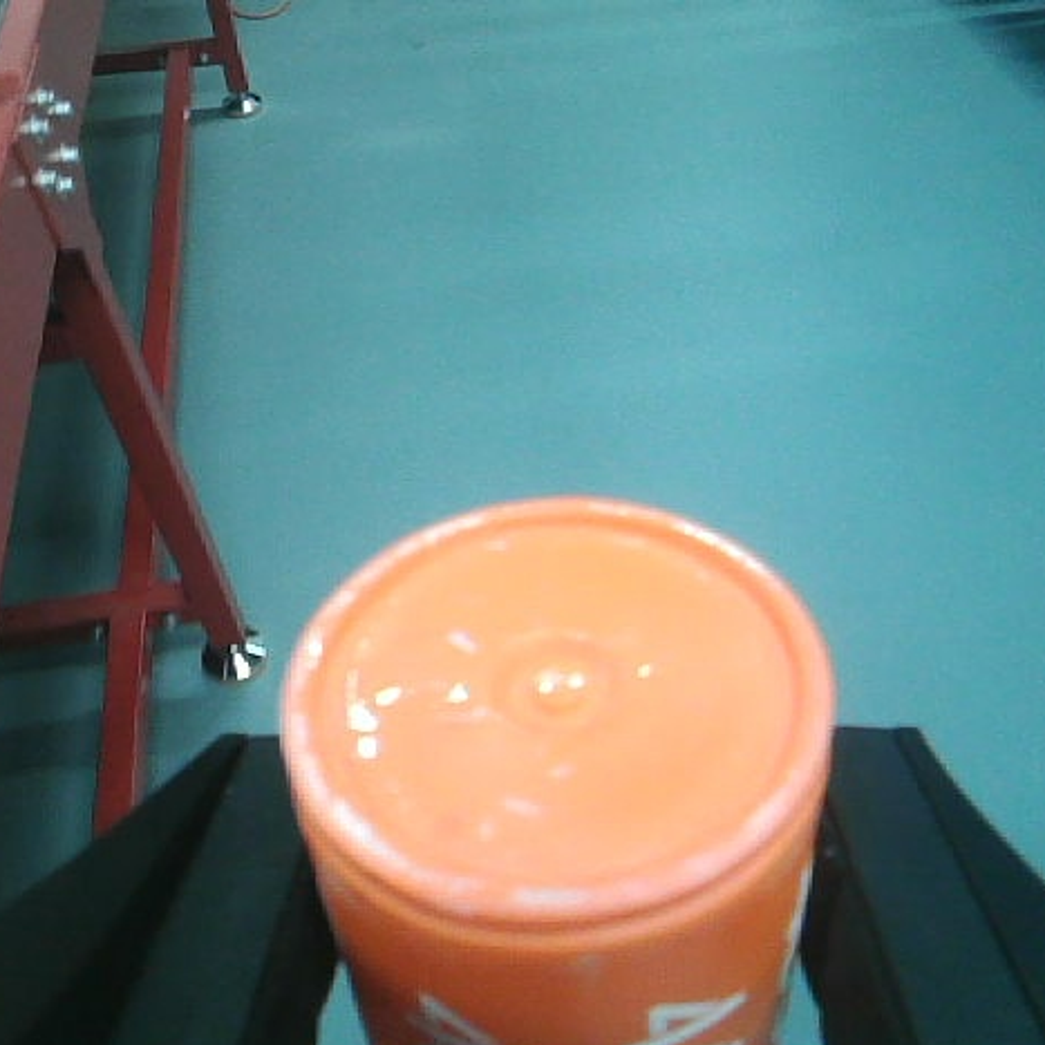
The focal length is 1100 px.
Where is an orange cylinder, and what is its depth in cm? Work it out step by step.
Location: (560, 719)
Opposite edges: (292, 786), (826, 786)
Size in pixels = 826 − 292 = 534 px
True size ≈ 4.8 cm
Depth = focal length × true size ÷ size in pixels = 1100 × 4.8 ÷ 534 = 9.9 cm
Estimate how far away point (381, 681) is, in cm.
10.8
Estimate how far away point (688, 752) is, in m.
0.102
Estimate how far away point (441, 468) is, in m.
1.563
